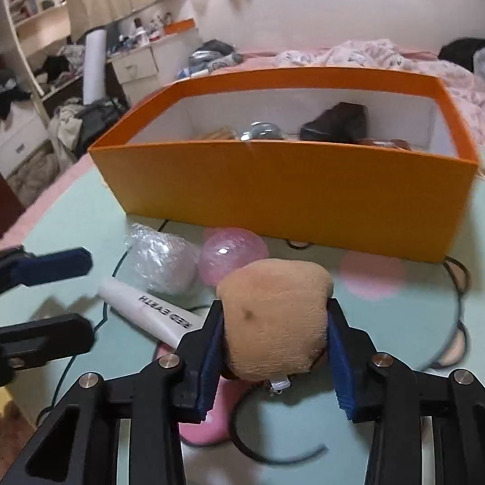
### To get the orange box at (391,202) out of the picture by the longest sideways route, do I slide it right or left? Return JSON.
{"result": "left"}

### Which of the tan plush toy or the orange box at (391,202) would a compact lightbox less easily hold for photographing? Return JSON.
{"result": "the orange box"}

### Where should a robot be, right or left of the orange box at (391,202), to pull it away from the side edge of the picture it's nearest? Return JSON.
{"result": "left"}

### Is it a mistake to think the tan plush toy is larger in real life than the orange box at (391,202)? Return JSON.
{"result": "yes"}

